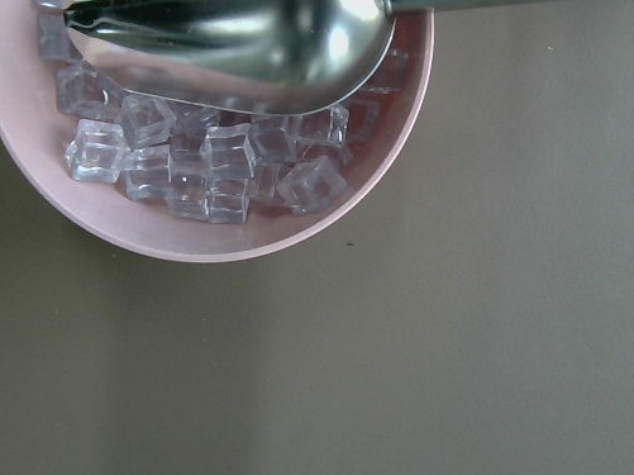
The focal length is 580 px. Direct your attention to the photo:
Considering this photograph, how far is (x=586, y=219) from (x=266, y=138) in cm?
19.9

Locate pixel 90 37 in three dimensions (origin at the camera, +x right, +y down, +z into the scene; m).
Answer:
(-0.103, -0.091, 0.264)

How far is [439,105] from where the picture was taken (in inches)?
13.64

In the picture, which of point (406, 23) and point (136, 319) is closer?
point (406, 23)

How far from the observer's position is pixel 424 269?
13.86 inches

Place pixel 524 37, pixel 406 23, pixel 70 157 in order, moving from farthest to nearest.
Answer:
pixel 524 37, pixel 70 157, pixel 406 23

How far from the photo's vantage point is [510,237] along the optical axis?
1.147ft

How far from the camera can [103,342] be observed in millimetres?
359

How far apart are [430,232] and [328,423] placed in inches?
5.17

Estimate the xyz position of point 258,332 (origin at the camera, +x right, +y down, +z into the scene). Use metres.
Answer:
(-0.035, 0.057, 0.357)

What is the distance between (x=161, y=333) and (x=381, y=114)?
7.34 inches

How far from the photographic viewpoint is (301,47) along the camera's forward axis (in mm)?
241

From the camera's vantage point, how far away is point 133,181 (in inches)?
11.80

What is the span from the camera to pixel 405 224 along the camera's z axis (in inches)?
13.82

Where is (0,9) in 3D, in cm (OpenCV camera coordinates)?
(-13.9, -10.0, 25.5)

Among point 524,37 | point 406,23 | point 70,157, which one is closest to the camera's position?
point 406,23

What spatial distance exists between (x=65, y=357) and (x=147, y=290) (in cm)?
6.5

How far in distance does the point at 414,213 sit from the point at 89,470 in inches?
9.93

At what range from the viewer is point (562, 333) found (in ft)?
1.155

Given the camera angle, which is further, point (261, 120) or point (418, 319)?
point (418, 319)

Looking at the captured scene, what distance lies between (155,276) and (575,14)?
0.972ft

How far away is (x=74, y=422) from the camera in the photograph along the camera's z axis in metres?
0.362
